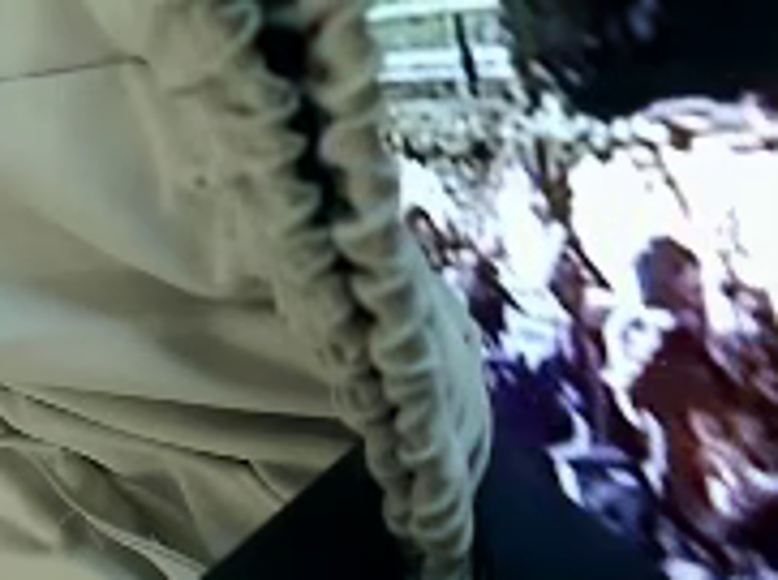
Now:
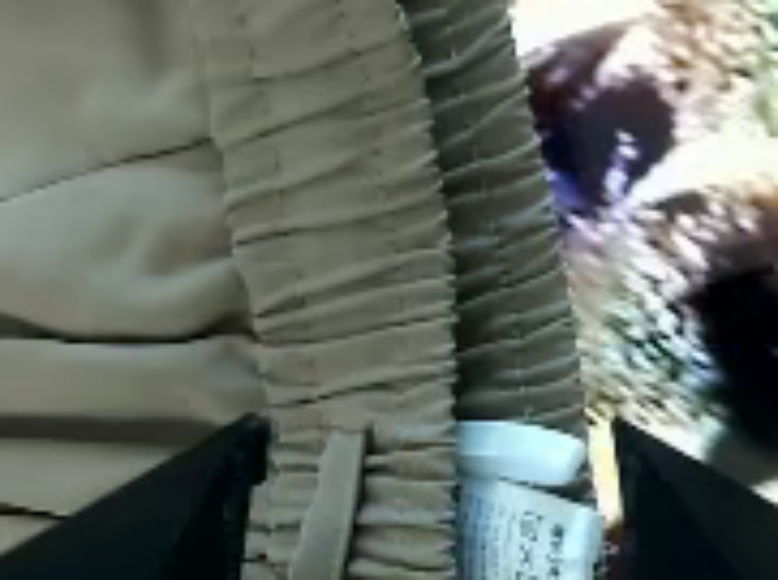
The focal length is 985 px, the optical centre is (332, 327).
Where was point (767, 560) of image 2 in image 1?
on the gripper
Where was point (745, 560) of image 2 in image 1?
on the gripper
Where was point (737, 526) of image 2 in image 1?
on the gripper
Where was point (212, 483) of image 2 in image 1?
on the gripper
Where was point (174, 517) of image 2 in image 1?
on the gripper
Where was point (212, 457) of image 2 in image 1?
on the gripper
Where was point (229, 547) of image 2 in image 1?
on the gripper
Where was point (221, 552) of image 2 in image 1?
on the gripper
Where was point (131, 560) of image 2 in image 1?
on the gripper
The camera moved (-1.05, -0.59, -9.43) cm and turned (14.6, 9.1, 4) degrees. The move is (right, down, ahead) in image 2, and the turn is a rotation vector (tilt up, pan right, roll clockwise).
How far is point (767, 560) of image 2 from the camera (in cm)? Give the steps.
In image 1: it moves with the camera, so can't triangulate
Depth by eye: about 11.4 cm
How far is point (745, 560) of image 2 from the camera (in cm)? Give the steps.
In image 1: it moves with the camera, so can't triangulate
Depth by eye: about 11.6 cm
